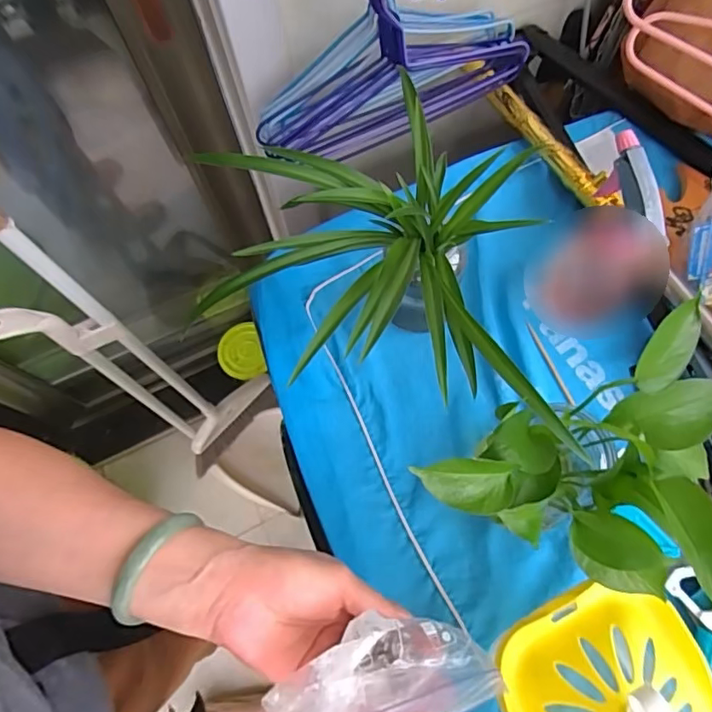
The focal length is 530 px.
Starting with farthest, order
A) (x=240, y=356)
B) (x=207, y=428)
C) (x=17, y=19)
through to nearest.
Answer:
(x=17, y=19), (x=240, y=356), (x=207, y=428)

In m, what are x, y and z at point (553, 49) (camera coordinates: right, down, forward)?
(0.264, -0.410, 0.654)

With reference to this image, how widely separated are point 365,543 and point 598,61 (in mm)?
675

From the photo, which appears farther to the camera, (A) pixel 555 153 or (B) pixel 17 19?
(B) pixel 17 19

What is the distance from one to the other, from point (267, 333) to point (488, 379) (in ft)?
0.70

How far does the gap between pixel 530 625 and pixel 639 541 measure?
9.1cm

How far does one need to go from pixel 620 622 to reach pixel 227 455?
1046 mm

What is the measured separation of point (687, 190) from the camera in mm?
559

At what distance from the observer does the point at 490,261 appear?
1.810 feet

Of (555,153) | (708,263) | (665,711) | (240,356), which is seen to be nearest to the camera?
(665,711)

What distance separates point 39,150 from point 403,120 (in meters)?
0.95

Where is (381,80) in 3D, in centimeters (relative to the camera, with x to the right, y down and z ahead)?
(2.8, -29.3, 53.4)

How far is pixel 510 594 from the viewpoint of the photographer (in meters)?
0.45

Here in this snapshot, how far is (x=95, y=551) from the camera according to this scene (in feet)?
1.11

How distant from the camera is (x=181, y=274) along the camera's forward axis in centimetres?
125.6

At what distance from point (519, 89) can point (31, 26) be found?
74.60 inches

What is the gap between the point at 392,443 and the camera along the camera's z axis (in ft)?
1.62

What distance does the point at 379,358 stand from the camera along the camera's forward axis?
52.9 centimetres

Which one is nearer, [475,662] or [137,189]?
[475,662]

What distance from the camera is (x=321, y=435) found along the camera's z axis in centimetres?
49.8

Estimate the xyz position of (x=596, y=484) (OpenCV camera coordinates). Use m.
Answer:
(0.151, 0.078, 0.336)

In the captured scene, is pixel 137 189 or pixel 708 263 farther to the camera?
pixel 137 189

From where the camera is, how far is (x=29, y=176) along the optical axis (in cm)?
128.8
